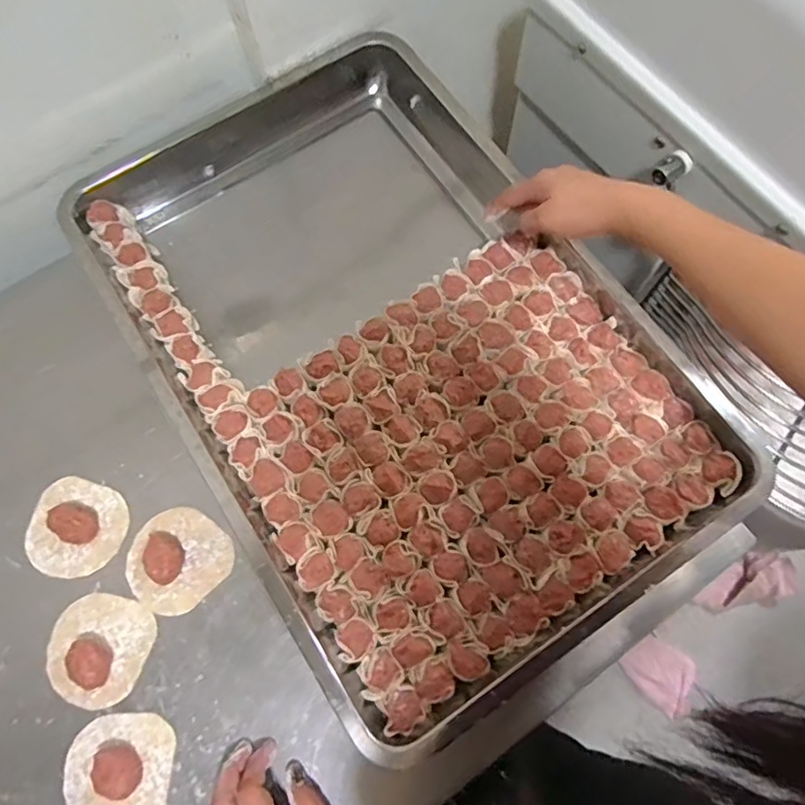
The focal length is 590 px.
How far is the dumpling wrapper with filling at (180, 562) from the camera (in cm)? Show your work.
Endpoints: (214, 522), (138, 600)
Actual size ~ 9.3 cm
Size in pixels = sqrt((214 - 138)**2 + (600 - 522)**2) = 109 px
Distance = focal length * actual size / size in pixels = 590 * 9.3 / 109 = 50.3 cm
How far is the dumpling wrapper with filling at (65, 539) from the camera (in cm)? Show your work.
Endpoints: (27, 527), (129, 527)
Actual size ~ 8.8 cm
Size in pixels = 129 - 27 = 102 px
Distance = focal length * actual size / size in pixels = 590 * 8.8 / 102 = 50.9 cm
